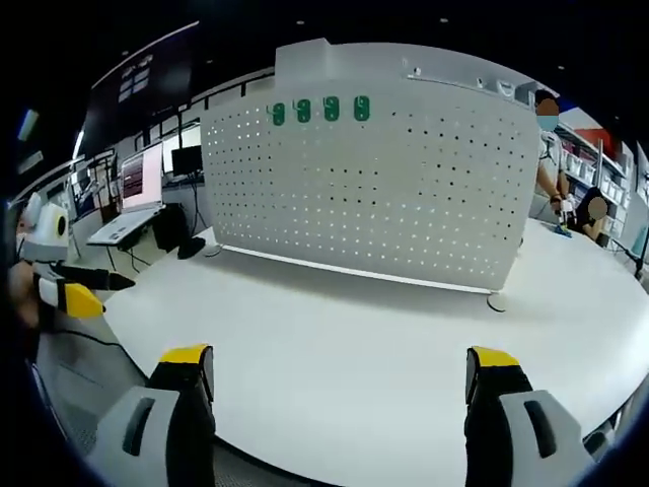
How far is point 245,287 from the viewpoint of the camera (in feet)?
1.28

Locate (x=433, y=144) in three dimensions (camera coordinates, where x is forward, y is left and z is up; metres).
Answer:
(0.284, -0.151, 0.164)

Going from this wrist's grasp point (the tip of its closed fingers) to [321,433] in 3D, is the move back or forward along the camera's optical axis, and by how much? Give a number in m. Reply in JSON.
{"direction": "forward", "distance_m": 0.038}

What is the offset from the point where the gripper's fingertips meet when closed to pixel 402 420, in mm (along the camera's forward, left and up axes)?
(48, -61, -137)

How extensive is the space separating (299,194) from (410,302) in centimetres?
28.5

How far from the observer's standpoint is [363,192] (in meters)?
0.36

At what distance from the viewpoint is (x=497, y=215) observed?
0.968ft

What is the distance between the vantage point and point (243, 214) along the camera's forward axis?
18.03 inches

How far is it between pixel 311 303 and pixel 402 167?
0.894 ft

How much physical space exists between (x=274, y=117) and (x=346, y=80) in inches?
5.88

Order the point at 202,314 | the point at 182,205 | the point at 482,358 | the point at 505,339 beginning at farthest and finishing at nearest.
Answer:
the point at 182,205, the point at 202,314, the point at 505,339, the point at 482,358

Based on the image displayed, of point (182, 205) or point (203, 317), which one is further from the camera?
point (182, 205)

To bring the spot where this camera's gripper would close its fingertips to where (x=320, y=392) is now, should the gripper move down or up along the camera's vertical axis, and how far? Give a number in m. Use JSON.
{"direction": "down", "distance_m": 0.115}

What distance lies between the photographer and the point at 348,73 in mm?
2068

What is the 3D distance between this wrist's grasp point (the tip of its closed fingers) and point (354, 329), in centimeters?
19.3

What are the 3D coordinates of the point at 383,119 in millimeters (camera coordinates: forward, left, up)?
(289, -73, 205)

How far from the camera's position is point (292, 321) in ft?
1.05

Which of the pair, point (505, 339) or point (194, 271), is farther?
point (194, 271)

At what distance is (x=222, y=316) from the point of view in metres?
0.32

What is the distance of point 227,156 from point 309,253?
0.948 ft

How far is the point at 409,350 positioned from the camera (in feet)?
0.88

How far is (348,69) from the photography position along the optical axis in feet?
6.69

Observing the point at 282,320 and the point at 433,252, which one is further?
the point at 433,252

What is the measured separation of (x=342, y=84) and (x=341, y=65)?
2.75 meters

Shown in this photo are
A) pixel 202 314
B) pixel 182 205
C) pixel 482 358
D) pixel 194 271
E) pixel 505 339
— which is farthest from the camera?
pixel 182 205

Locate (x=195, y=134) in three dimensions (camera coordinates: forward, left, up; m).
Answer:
(3.470, 3.149, 2.545)

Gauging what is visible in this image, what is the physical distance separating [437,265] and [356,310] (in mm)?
176
